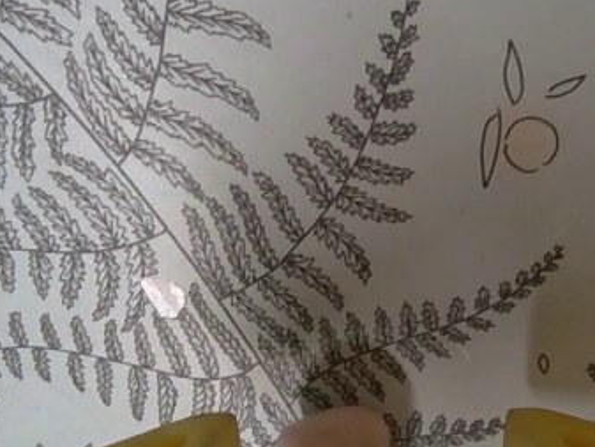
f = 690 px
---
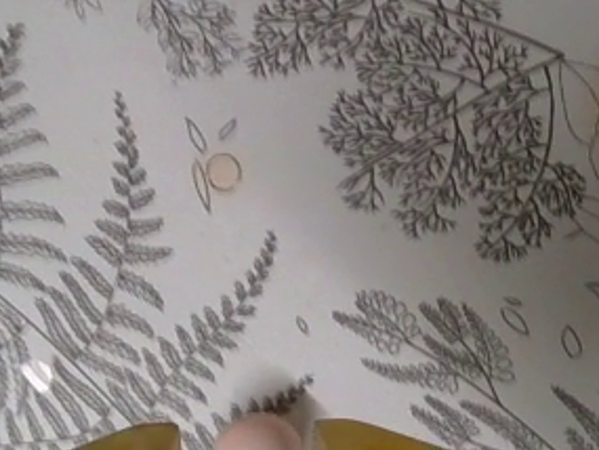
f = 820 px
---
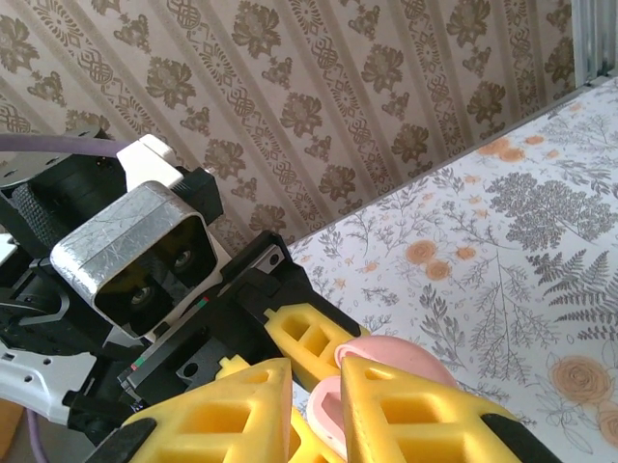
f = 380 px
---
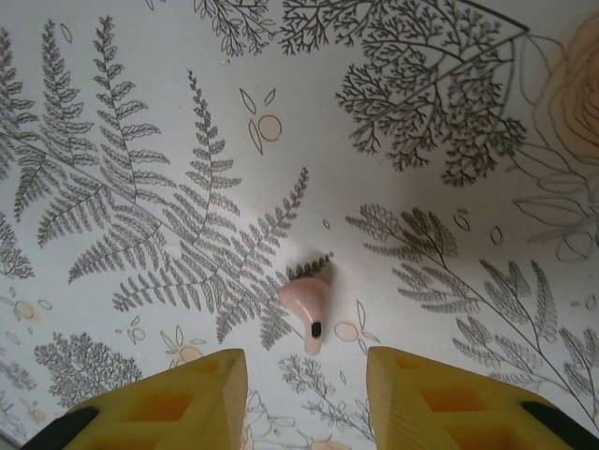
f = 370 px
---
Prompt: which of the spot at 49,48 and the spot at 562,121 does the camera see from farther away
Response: the spot at 49,48

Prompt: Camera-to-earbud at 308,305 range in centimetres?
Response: 11.6 centimetres

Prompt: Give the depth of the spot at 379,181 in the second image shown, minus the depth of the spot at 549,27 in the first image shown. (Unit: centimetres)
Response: 7.9 centimetres

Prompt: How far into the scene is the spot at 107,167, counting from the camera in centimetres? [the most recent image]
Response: 12.4 centimetres

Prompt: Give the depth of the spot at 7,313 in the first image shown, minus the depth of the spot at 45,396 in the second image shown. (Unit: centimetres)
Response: -5.7 centimetres

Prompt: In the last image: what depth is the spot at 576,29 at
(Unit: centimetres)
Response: 8.2 centimetres

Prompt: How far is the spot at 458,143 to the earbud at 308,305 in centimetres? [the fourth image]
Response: 6.4 centimetres

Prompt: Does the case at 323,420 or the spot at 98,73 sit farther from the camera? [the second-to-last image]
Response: the spot at 98,73

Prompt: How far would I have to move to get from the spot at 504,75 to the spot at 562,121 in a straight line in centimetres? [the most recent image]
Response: 1.9 centimetres

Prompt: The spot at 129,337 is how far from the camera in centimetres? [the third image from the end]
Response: 16.9 centimetres

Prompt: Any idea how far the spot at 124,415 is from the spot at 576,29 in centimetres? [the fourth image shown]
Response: 12.2 centimetres

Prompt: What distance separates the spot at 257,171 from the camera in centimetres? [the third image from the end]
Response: 16.3 centimetres

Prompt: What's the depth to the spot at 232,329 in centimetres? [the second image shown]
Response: 16.5 centimetres

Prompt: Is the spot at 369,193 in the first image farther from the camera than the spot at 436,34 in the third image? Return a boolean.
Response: false

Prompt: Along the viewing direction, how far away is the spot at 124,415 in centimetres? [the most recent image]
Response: 6.1 centimetres

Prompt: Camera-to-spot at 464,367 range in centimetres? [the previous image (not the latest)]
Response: 35.2 centimetres

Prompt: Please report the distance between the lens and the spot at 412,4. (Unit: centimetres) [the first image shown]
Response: 8.3 centimetres

